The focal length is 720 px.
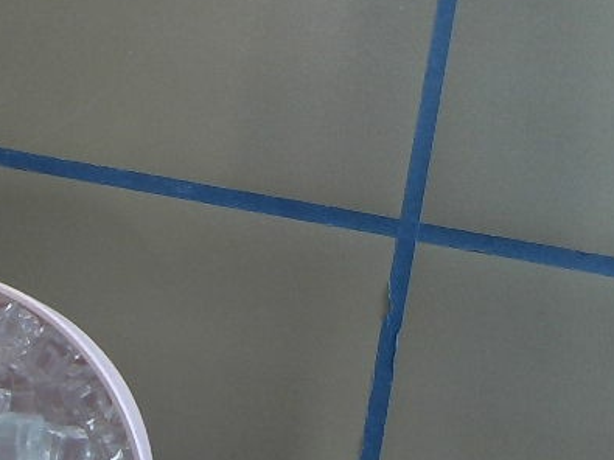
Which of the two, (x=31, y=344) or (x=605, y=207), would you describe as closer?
(x=31, y=344)

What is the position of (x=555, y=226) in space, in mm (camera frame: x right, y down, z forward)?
(128, -2, 373)

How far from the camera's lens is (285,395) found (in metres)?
0.37

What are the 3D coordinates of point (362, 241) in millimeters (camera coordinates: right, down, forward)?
(29, 6, 378)

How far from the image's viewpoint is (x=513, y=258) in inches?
14.70

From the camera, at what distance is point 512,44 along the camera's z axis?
38.2 cm

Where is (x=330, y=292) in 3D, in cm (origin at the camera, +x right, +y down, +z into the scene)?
(1.2, 3.2, 37.6)

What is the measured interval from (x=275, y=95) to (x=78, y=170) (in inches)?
4.54

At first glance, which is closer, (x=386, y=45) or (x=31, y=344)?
(x=31, y=344)

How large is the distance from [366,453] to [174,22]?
25.0 cm

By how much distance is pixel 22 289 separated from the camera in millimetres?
385

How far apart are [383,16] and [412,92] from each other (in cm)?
4.6

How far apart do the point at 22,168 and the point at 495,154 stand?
25.5 cm

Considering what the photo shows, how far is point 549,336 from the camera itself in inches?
14.54

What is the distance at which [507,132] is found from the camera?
37.8cm

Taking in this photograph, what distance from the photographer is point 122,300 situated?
1.251 feet

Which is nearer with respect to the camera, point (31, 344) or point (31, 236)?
point (31, 344)

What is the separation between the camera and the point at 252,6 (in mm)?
391

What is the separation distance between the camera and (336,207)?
1.246 feet

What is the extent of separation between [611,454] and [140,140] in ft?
0.94

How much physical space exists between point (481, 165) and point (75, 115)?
222mm
